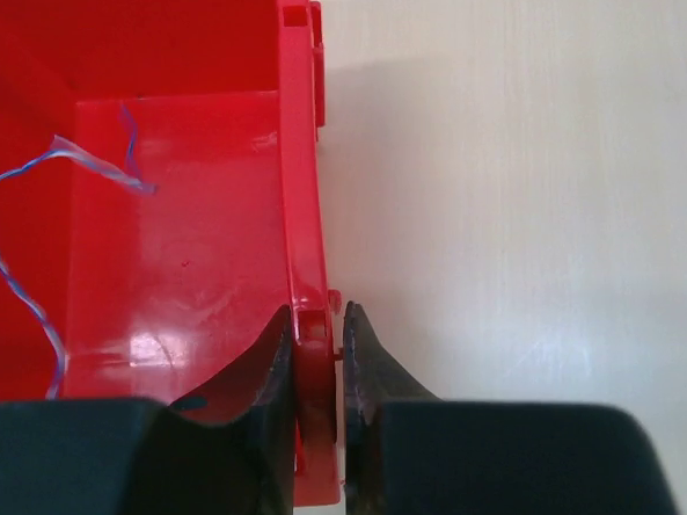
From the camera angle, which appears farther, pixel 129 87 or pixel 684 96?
pixel 129 87

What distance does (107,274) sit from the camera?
0.663 ft

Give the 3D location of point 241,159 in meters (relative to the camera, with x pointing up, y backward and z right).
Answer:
(0.044, -0.206, -0.046)

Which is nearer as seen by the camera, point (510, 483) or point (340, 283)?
point (510, 483)

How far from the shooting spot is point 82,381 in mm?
194

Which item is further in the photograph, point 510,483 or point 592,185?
point 592,185

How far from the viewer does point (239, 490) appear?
2.57 inches

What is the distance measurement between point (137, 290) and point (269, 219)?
0.066m

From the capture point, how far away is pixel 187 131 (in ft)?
0.692

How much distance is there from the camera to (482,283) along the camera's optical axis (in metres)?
0.181

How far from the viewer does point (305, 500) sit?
124 millimetres

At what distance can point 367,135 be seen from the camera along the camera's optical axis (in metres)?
0.202

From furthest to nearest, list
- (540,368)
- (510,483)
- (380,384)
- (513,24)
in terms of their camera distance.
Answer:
(513,24)
(540,368)
(380,384)
(510,483)

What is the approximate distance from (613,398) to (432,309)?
7.2cm

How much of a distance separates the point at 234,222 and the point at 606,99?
0.165 metres

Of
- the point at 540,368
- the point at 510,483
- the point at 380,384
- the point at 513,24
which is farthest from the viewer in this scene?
the point at 513,24

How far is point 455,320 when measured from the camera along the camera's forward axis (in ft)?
0.591

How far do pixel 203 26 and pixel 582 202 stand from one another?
16.4 centimetres

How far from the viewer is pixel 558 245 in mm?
179

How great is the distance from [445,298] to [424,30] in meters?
0.123

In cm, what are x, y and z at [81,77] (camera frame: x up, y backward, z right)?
(8.1, -20.2, -11.8)

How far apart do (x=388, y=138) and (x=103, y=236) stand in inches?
5.33

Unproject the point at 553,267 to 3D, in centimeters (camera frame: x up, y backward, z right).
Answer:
(-0.4, -17.8, 8.1)
